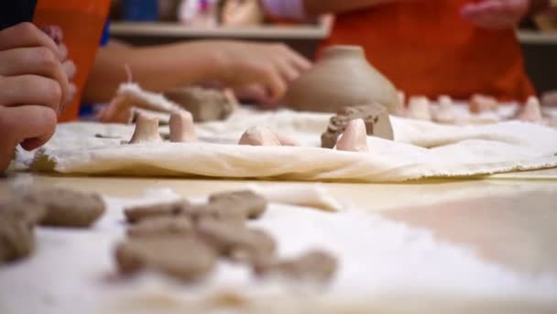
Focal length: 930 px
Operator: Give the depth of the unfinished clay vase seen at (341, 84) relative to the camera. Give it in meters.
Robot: 1.258 meters
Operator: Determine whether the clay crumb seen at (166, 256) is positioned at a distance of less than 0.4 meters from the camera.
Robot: no
